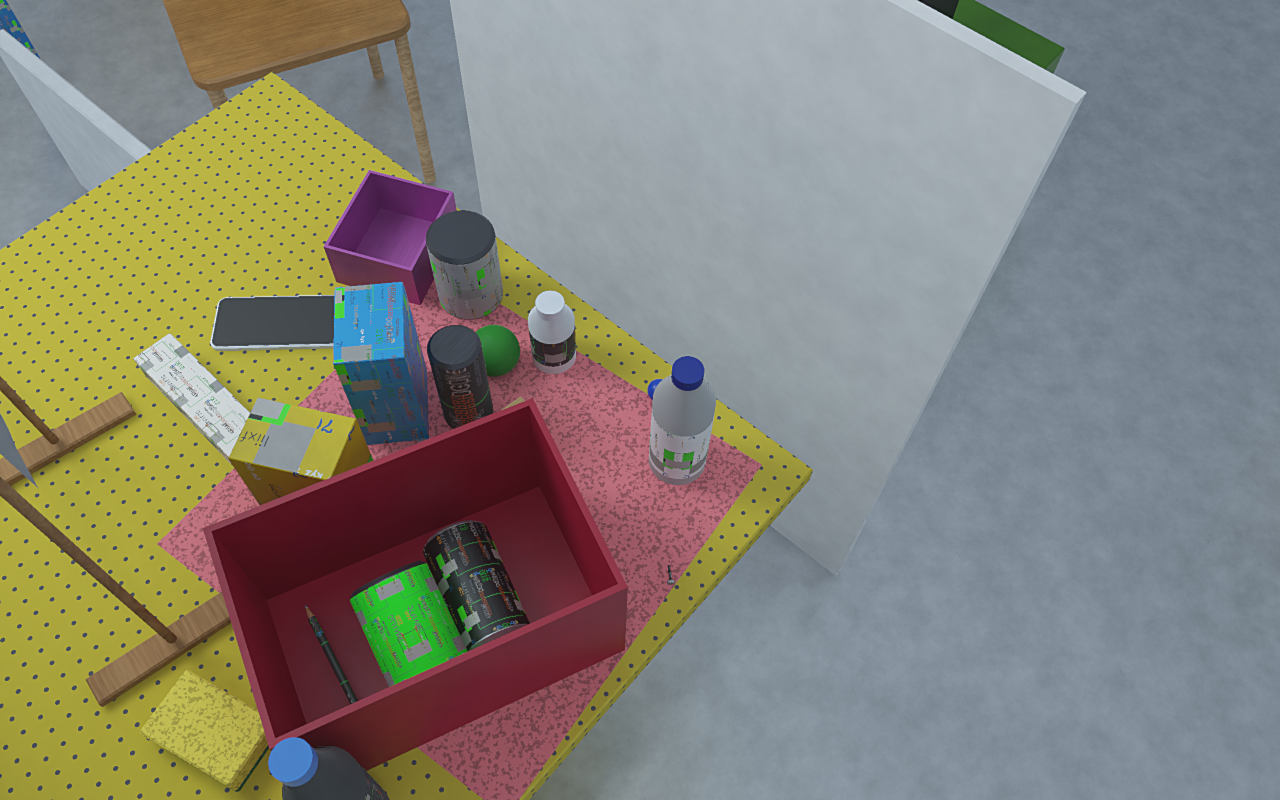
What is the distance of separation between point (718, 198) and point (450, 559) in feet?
2.33

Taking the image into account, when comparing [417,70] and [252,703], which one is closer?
[252,703]

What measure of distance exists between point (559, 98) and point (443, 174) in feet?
3.32

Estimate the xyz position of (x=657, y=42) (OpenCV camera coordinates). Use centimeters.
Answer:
(2.2, -45.3, 134.5)

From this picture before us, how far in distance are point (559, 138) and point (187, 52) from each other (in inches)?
35.32

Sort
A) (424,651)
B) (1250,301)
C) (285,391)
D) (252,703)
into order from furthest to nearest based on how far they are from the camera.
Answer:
(1250,301) > (285,391) > (252,703) > (424,651)

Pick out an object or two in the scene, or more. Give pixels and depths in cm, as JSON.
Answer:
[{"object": "phone", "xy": [274, 323], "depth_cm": 119.1}, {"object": "bottle", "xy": [681, 423], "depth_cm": 100.1}]

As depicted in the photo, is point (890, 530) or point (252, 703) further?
point (890, 530)

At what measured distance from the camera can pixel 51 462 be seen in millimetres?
1102

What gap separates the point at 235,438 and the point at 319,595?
0.19m

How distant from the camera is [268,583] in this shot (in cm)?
100.7

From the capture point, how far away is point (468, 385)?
1053mm

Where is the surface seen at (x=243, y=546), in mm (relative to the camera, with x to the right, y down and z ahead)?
(-348, 129, 932)

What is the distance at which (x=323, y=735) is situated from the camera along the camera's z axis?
830 mm

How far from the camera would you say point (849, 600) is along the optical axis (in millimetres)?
2013

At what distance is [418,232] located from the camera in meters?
1.27

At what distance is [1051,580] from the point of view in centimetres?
204.5

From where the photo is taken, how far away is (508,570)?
3.460 ft
